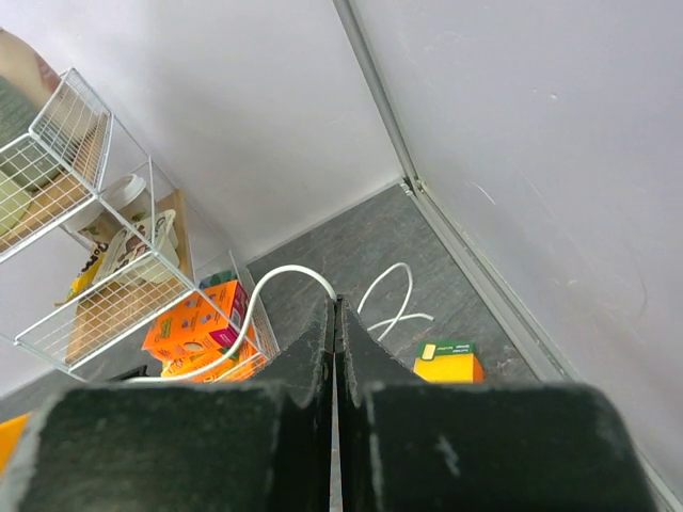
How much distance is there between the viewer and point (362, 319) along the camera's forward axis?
69.0 cm

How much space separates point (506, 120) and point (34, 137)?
423 millimetres

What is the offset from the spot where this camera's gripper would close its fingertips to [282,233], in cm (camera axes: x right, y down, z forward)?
(-12.5, -7.1, 78.1)

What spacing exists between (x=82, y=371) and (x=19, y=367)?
0.672ft

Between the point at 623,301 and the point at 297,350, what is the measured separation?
1.060 ft

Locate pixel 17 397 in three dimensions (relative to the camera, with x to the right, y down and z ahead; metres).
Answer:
(-0.769, 0.336, 0.985)

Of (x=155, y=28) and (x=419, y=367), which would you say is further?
(x=155, y=28)

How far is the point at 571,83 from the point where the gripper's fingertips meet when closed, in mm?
214

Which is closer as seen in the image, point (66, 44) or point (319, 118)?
point (66, 44)

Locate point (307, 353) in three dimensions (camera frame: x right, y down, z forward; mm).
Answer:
(-7, 22, 93)

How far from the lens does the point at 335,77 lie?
0.761 m

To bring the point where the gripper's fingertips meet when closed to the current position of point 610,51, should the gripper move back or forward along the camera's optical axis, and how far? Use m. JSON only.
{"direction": "forward", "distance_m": 0.060}

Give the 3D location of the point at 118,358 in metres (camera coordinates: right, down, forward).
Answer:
(-0.484, 0.224, 0.908)

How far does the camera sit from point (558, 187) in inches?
12.98

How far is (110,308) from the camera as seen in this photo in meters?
0.558

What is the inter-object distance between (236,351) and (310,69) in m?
0.505

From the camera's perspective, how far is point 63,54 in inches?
25.56

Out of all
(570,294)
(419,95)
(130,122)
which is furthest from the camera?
(130,122)

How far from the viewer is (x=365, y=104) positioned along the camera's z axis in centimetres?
80.4

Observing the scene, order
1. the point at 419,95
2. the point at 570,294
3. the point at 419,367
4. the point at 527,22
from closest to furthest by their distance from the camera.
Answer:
the point at 527,22, the point at 570,294, the point at 419,367, the point at 419,95

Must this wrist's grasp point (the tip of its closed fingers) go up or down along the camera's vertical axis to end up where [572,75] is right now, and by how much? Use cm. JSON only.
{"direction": "up", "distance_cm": 12.6}

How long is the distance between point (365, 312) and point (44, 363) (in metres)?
0.838

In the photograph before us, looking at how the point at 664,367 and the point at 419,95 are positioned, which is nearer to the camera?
the point at 664,367

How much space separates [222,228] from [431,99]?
535 millimetres

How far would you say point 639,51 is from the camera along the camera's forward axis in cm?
19.3

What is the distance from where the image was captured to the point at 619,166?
0.809ft

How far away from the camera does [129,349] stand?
35.97 inches
